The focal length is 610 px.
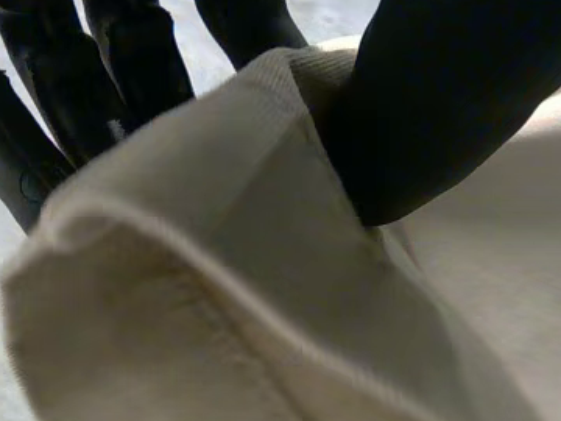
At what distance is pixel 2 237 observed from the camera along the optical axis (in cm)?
72.8

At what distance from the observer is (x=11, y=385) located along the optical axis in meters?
0.655

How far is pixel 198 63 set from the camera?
3.129ft

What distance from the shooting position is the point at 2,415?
2.094 feet

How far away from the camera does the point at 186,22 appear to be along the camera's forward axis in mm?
985
